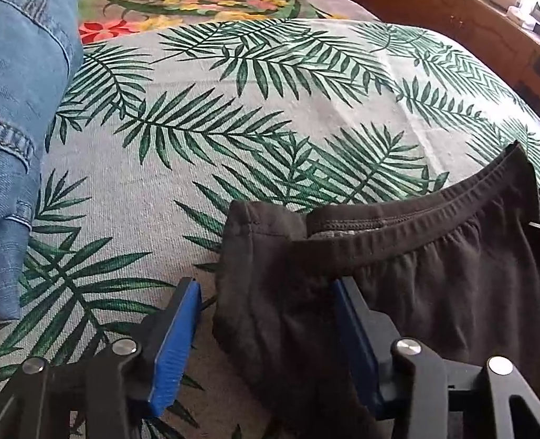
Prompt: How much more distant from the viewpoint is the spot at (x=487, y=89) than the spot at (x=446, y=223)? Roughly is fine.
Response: about 6 inches

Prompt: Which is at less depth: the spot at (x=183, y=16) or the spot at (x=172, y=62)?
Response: the spot at (x=172, y=62)

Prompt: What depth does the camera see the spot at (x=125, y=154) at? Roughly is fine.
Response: about 7 inches

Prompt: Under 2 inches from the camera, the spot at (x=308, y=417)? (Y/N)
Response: N

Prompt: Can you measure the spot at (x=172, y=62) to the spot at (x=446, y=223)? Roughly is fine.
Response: about 9 inches

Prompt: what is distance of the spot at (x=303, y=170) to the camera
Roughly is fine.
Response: about 7 inches

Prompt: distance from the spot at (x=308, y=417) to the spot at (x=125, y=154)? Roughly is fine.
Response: about 6 inches

